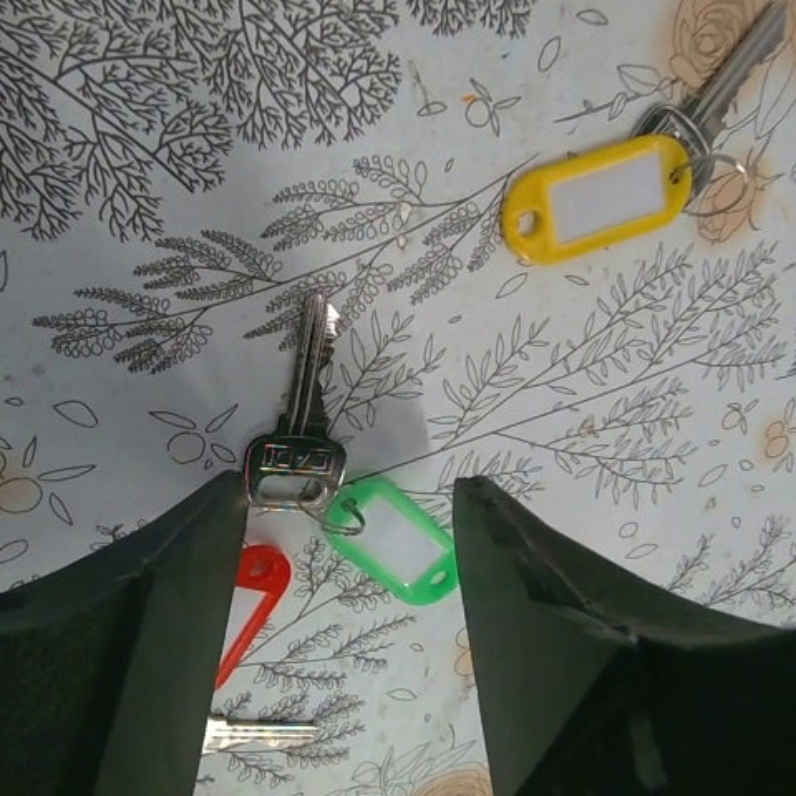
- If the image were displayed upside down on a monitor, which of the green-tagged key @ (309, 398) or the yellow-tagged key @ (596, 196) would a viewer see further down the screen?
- The yellow-tagged key.
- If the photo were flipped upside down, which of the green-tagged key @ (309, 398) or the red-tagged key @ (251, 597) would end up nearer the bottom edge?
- The green-tagged key.
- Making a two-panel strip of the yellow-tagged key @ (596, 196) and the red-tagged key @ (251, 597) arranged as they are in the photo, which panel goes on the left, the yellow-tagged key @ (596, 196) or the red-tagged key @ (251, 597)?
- The red-tagged key.
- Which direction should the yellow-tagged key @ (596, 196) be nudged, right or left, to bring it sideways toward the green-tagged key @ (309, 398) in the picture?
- Left.
